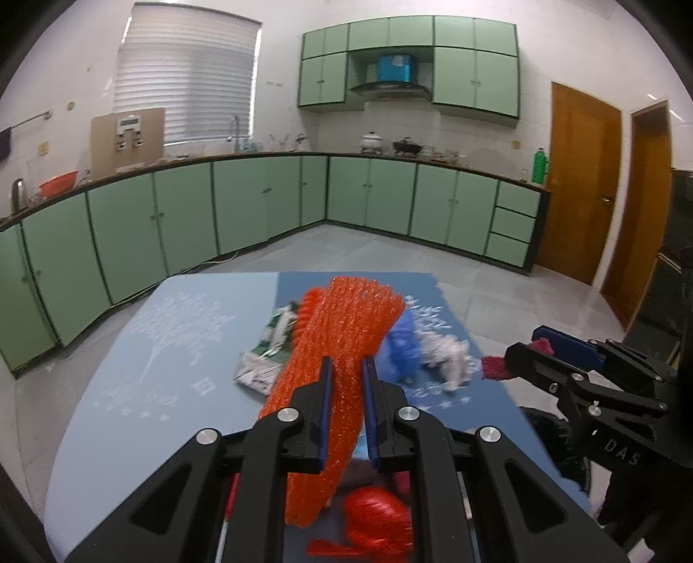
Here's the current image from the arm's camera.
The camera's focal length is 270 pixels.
### Give the depth of the counter near (x=130, y=368) relative to the camera. Reply in plain English. (Use "missing" if it's out of view.)
Maybe 0.26 m.

### Estimate how far from the lens point (x=432, y=105) is. Reply in plain English.
I'd estimate 1.82 m.

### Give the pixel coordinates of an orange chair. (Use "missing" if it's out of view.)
missing

### What depth does the camera see point (x=263, y=127) at? Reply in plain English.
Close to 2.17 m.

